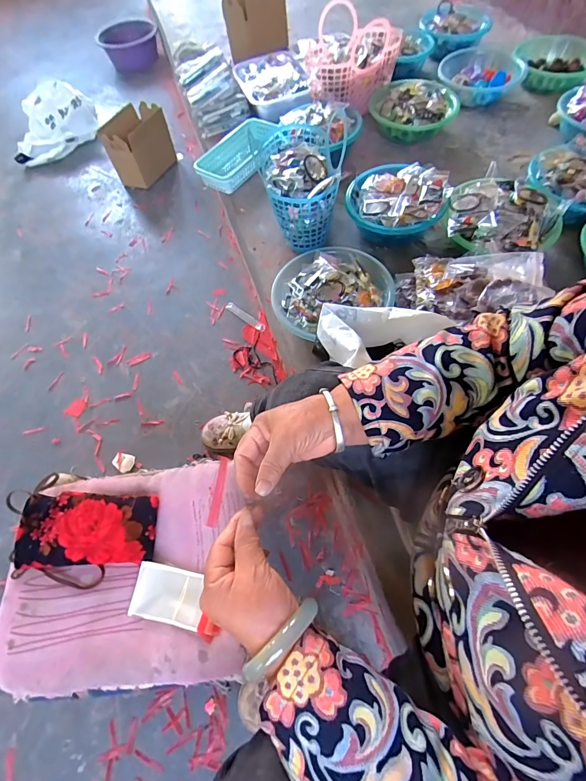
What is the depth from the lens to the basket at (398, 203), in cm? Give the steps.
Edge pixels: (345, 203), (447, 203)
Physical span across the line of sight ≈ 23.7 cm
Span in pixels = 447 - 345 = 102 px
Focal length ≈ 370 px
Distance = focal length * physical span / span in pixels = 370 * 23.7 / 102 = 86.0 cm
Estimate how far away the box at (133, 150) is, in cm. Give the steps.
Edge pixels: (122, 108), (158, 180)
Physical span across the line of sight ≈ 28.7 cm
Span in pixels = sqrt((158 - 122)^2 + (180 - 108)^2) = 80 px
Distance = focal length * physical span / span in pixels = 370 * 28.7 / 80 = 132.7 cm
